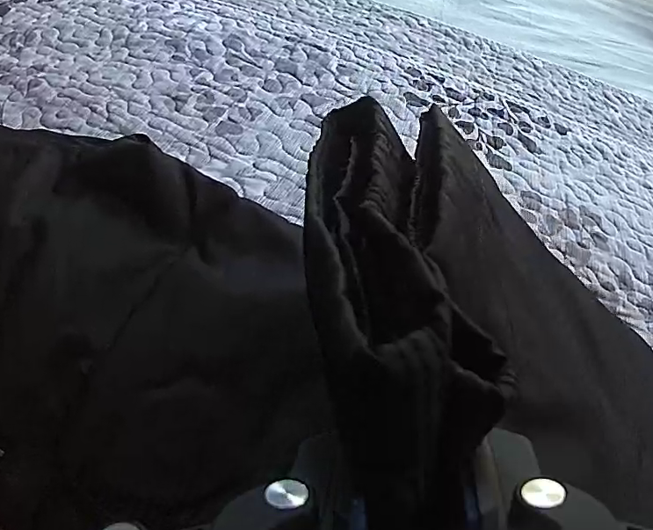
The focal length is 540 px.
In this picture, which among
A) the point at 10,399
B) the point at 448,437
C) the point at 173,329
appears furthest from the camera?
the point at 173,329

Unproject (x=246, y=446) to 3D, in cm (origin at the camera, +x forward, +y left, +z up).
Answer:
(25.5, 4.1, -8.9)

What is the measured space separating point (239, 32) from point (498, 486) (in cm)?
55.6

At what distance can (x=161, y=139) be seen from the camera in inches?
16.15

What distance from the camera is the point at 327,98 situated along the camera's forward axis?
0.489 metres

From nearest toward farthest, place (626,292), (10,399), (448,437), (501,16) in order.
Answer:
1. (448,437)
2. (10,399)
3. (626,292)
4. (501,16)

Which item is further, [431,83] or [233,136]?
[431,83]

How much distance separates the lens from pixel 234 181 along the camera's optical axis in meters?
0.397

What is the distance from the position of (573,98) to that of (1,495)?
67.3cm

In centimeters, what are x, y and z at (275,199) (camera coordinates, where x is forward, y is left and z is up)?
(39.4, 3.8, 4.8)

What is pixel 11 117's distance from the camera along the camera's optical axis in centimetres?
40.4

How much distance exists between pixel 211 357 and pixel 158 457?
62 millimetres

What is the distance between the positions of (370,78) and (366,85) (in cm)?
1.7

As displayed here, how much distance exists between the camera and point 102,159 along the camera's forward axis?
12.55 inches

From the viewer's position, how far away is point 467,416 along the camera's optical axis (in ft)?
0.279

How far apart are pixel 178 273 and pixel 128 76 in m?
0.261

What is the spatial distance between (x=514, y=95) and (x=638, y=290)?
0.281 meters

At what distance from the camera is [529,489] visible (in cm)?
7.4

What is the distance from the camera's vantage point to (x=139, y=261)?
304mm

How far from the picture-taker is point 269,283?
1.008ft

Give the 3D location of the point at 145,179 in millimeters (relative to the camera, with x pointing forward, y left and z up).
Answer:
(317, 112, 51)

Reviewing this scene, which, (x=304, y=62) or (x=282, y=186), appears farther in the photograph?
(x=304, y=62)

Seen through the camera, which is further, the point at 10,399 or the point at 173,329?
the point at 173,329
